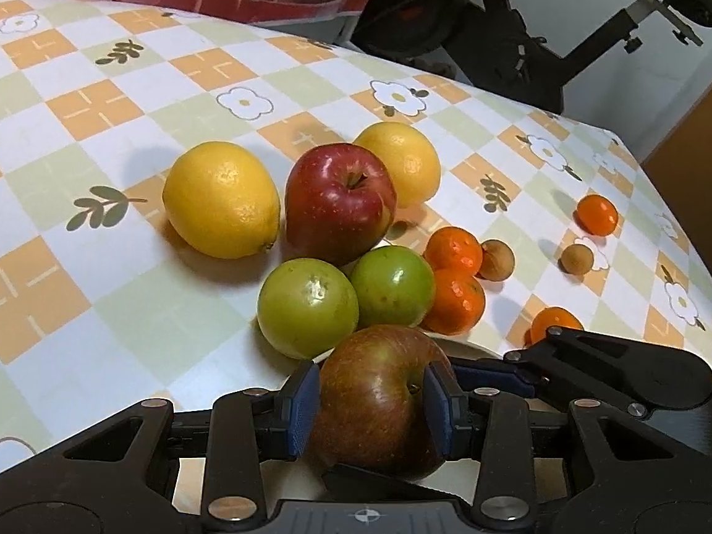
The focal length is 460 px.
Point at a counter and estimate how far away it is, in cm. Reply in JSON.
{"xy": [38, 118], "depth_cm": 24.2}
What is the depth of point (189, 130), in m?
0.289
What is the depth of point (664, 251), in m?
0.460
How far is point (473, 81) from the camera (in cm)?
131.0
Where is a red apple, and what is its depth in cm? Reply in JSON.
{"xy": [339, 201], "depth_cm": 22.4}
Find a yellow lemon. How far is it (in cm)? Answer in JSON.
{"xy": [220, 199], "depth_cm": 20.8}
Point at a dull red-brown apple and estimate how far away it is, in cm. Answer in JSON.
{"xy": [378, 402], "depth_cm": 14.5}
